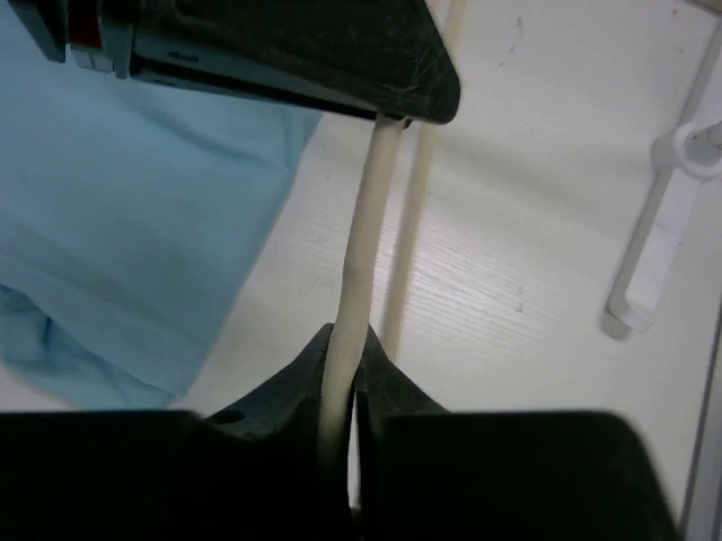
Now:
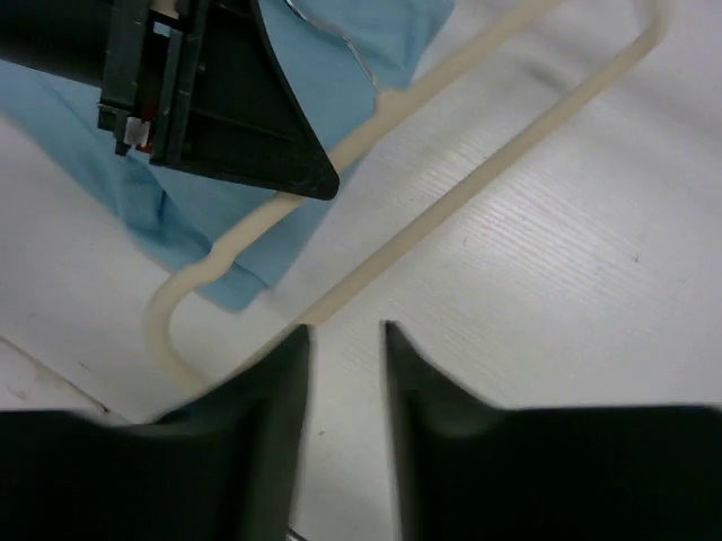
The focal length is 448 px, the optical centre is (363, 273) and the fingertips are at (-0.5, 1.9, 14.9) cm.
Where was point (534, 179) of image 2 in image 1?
[420, 252]
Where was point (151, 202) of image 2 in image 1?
[34, 330]
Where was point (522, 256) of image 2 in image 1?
[423, 323]
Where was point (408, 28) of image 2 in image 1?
[285, 133]
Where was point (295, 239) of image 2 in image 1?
[198, 344]
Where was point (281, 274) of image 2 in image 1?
[189, 383]
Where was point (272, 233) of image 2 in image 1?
[174, 342]
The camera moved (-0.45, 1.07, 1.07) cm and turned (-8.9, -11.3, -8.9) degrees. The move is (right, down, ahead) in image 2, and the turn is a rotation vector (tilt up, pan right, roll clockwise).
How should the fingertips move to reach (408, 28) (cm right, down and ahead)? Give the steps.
Match in image 1: (285, 133)
Lens distortion: small
Without the rotation = (285, 133) rotated by (8.9, 11.3, 8.9) degrees = (401, 50)
Shift in y = 50 - 28 = 22 px
Pixels from centre = 50 - 273 = -223 px
Depth = (focal length * move down - pixels from centre * move ahead) / shift = (448 * 1.07 - (-223) * 1.07) / 22 = (479.36 - (-238.61)) / 22 = 717.97 / 22 = 32.6 cm
Right of the camera ~ 3.4 cm
Down from the camera ~ -18.1 cm
From the fingertips = (right, down, depth) - fingertips = (3.4, -18.1, 32.6) - (-0.5, 1.9, 14.9) = (3.9, -20.0, 17.7) cm
If I closed now, would that point be between the fingertips? no
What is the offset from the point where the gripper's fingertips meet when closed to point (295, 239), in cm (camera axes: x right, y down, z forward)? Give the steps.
Match in image 1: (198, 344)
Lens distortion: small
Without the rotation = (198, 344) rotated by (8.9, 11.3, 8.9) degrees = (290, 254)
Shift in y = 254 - 239 = 15 px
Pixels from centre = 254 - 273 = -19 px
Depth = (focal length * move down - pixels from centre * move ahead) / shift = (448 * 1.07 - (-19) * 1.07) / 15 = (479.36 - (-20.33)) / 15 = 499.69 / 15 = 33.3 cm
Right of the camera = (x - centre x) * depth / focal length = (295 - 363) * 33.3 / 448 = -5.1 cm
Down from the camera = (y - centre y) * depth / focal length = (239 - 273) * 33.3 / 448 = -2.5 cm
From the fingertips = (right, down, depth) - fingertips = (-5.1, -2.5, 33.3) - (-0.5, 1.9, 14.9) = (-4.6, -4.4, 18.4) cm
If I closed now, would that point be between the fingertips? no
